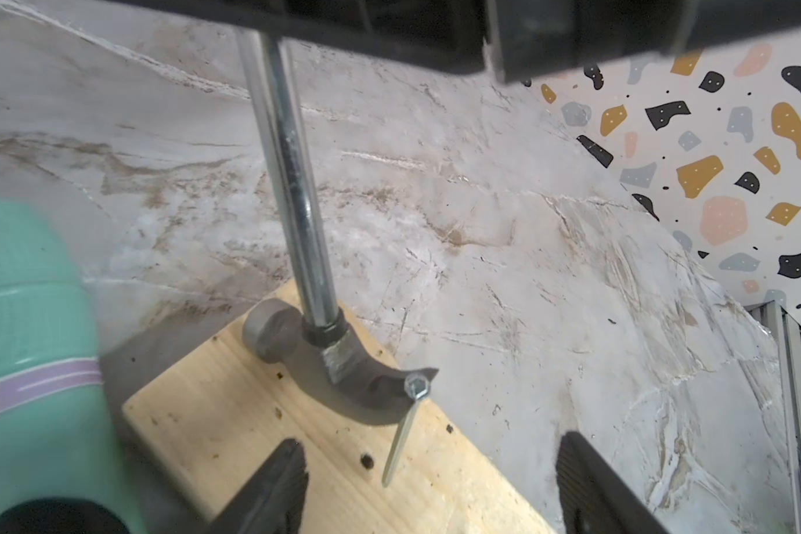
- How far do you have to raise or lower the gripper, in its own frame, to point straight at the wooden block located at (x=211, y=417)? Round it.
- Down: 2 cm.
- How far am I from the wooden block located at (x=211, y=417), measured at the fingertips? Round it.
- 8 cm.
